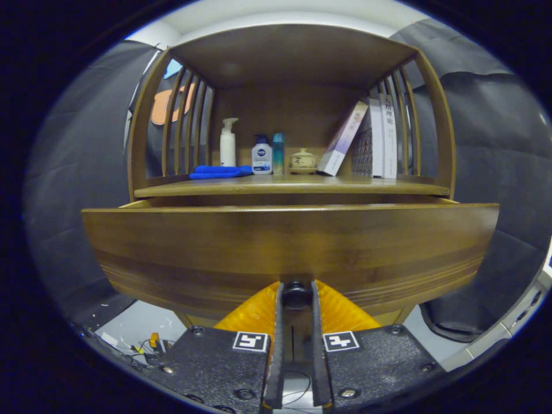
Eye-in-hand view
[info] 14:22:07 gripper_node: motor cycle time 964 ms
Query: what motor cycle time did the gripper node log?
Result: 964 ms
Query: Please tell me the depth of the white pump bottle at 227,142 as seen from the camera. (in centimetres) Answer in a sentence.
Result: In camera coordinates, the white pump bottle at 227,142 has a depth of 54.2 centimeters.
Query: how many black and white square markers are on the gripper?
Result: two
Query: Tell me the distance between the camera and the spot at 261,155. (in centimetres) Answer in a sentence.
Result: The estimated depth of the spot at 261,155 from the camera is 58.9 centimeters.
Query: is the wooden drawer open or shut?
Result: open
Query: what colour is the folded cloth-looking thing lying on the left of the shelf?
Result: blue
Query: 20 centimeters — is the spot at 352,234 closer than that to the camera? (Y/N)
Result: Y
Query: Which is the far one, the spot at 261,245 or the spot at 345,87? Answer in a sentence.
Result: Of the spot at 261,245 and the spot at 345,87, the one sitting further away is the spot at 345,87.
